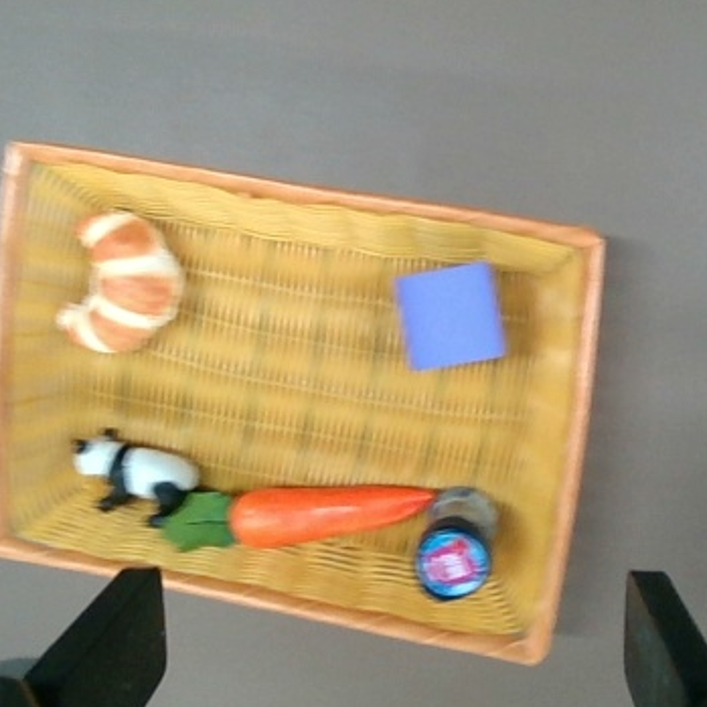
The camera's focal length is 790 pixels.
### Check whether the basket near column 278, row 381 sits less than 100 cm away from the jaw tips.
Yes

